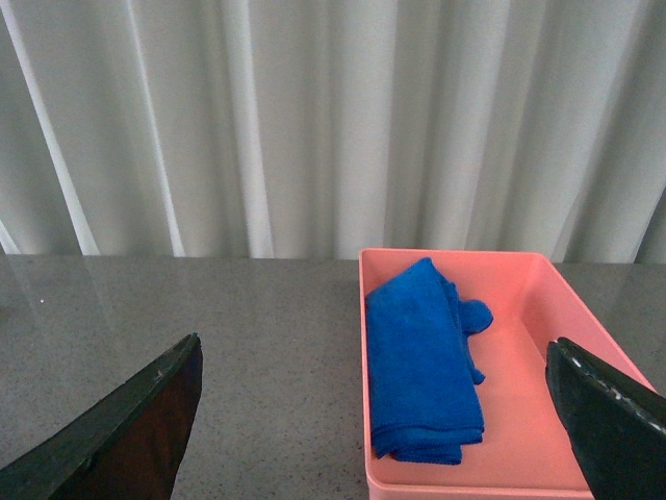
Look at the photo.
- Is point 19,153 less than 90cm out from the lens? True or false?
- true
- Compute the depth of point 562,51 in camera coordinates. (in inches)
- About 22.5in from the camera.
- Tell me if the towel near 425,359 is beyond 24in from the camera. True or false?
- false
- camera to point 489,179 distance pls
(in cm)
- Estimated at 66.2cm.
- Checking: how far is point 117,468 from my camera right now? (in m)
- I'd estimate 0.067m.
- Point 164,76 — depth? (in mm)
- Estimated at 589mm.
